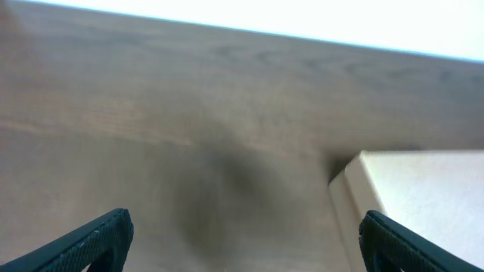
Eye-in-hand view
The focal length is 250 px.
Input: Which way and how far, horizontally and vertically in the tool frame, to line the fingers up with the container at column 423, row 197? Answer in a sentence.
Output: The gripper should go 19.8 cm to the right and 10.5 cm down.
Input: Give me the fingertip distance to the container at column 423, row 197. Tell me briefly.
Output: 26.4 cm away.
